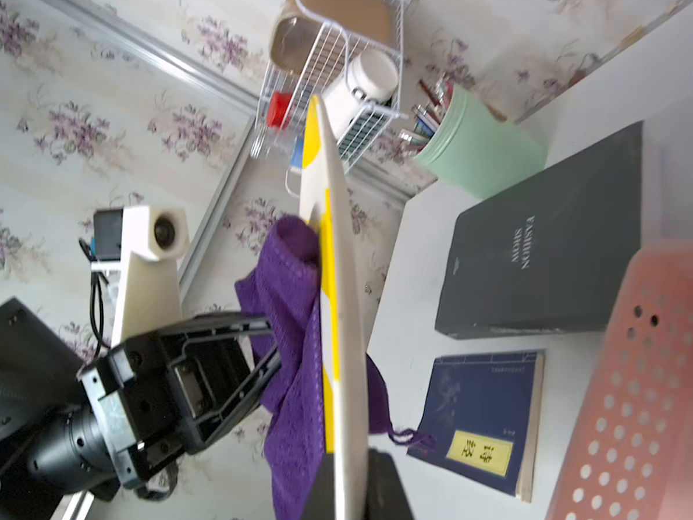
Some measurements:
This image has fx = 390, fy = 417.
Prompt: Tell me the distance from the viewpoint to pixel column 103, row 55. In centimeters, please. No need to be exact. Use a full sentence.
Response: Pixel column 103, row 55 has a depth from the camera of 78 centimeters.

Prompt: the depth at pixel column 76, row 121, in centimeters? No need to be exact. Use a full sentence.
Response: The camera sees pixel column 76, row 121 at a depth of 74 centimeters.

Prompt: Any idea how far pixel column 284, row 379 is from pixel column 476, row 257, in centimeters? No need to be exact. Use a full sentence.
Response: Between pixel column 284, row 379 and pixel column 476, row 257, the distance is 37 centimeters.

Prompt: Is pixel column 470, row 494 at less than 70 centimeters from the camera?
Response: yep

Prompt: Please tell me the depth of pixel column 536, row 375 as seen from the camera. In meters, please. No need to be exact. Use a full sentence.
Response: Pixel column 536, row 375 lies at roughly 0.40 meters from the camera.

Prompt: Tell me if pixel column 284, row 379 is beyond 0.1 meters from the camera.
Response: yep

